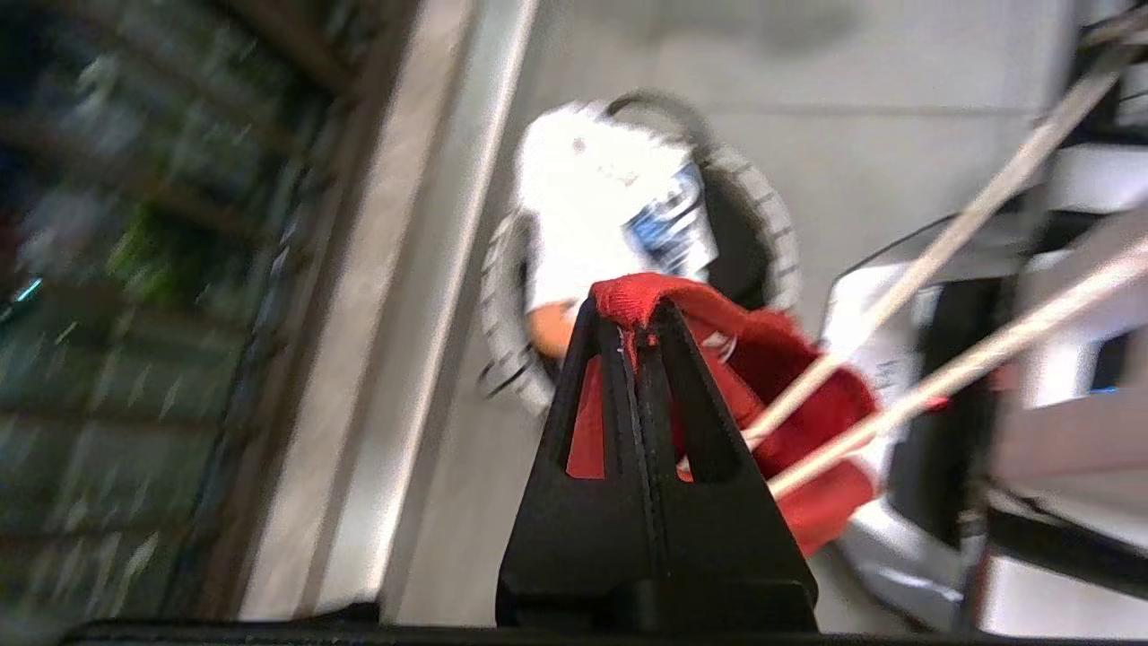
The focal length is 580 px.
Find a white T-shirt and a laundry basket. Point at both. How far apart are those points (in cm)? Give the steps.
White T-shirt: pixel (612, 196), depth ≈ 70.7 cm
Laundry basket: pixel (755, 274), depth ≈ 68.0 cm
Difference across the image ≈ 19.3 cm
Depth difference = 70.7 − 68.0 = 2.7 cm
Distance = √(difference across the image² + depth difference²) = √(19.3² + 2.7²) = 19.5 cm
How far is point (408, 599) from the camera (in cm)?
107.3
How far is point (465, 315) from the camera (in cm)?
112.1
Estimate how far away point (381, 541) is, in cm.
101.0
